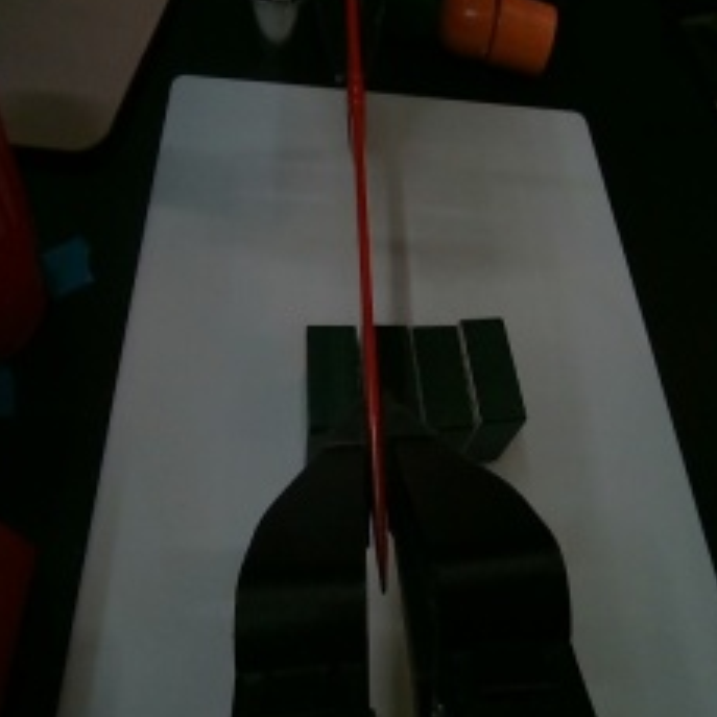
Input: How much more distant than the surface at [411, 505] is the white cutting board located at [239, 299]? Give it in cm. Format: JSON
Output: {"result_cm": 14.9}
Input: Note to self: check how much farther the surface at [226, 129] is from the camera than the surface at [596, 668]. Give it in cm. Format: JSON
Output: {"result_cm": 9.4}
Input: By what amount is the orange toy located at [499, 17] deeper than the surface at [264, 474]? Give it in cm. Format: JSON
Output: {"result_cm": 10.1}
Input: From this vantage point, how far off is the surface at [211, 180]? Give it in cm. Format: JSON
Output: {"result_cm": 26.6}
